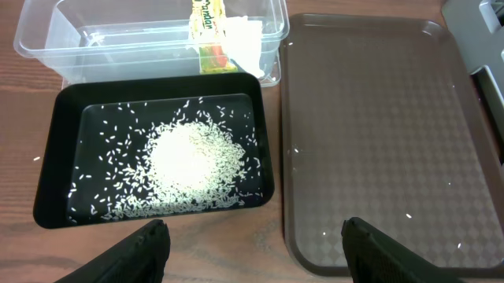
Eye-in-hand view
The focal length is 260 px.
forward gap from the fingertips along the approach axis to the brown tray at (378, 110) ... 29.3 centimetres
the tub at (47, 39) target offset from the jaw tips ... left: 26.3 centimetres, up: 4.8 centimetres, forward: 27.6 centimetres
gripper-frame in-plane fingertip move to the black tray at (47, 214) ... left: 23.6 centimetres, down: 13.0 centimetres
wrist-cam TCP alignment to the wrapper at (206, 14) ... left: 6.7 centimetres, up: 7.6 centimetres
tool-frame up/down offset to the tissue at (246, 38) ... up: 4.9 centimetres
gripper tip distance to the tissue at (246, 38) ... 26.4 centimetres
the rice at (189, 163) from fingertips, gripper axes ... left: 8.6 centimetres, down: 10.4 centimetres, forward: 22.2 centimetres
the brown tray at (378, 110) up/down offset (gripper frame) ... down: 5.3 centimetres
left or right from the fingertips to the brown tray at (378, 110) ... right
